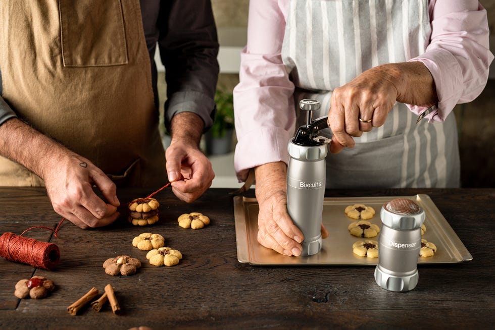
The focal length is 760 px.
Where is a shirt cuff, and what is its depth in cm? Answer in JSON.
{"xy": [442, 83], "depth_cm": 114.0}
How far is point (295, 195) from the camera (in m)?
1.057
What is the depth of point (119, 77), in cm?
136.9
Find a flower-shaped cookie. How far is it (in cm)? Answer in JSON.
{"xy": [34, 287], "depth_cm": 99.0}
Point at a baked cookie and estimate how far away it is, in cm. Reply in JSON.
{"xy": [121, 265], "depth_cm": 104.6}
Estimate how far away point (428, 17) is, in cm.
125.9
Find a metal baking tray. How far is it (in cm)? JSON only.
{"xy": [343, 236], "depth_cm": 114.9}
